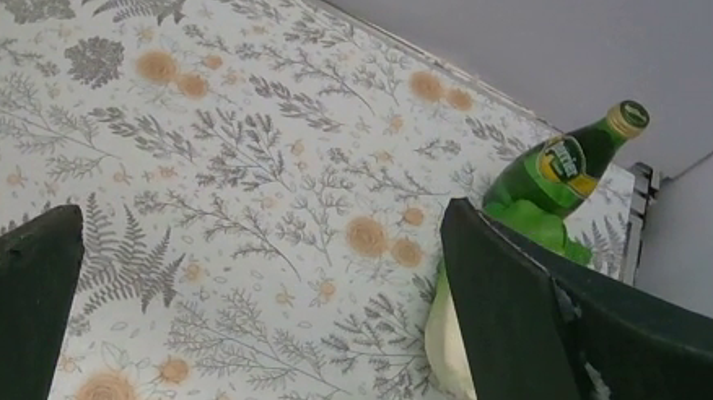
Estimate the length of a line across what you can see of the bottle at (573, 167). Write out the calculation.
Actual size ≈ 5.4 cm
Edges: (546, 140), (593, 187)
Size in the image = sqrt((593 - 546)^2 + (187 - 140)^2) = 66 px
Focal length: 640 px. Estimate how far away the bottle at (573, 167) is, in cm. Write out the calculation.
Depth = focal length * actual size / size in the image = 640 * 5.4 / 66 = 52.4 cm
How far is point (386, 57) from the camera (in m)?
0.713
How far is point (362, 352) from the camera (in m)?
0.534
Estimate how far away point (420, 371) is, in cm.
53.6
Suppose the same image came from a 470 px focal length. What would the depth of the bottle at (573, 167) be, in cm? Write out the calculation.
Depth = focal length * actual size / size in the image = 470 * 5.4 / 66 = 38.5 cm
